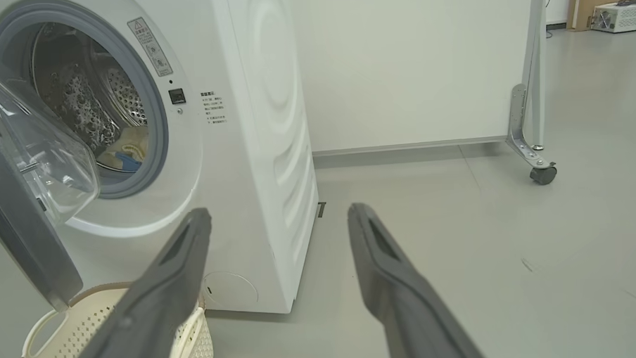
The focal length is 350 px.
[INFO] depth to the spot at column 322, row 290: 72.1 cm.
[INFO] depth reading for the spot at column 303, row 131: 81.1 cm.
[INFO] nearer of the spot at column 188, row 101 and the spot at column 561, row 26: The spot at column 188, row 101.
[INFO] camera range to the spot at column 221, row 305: 66.2 cm.
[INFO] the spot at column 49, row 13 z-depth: 41.0 cm.
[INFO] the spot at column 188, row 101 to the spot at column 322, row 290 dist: 46.4 cm.
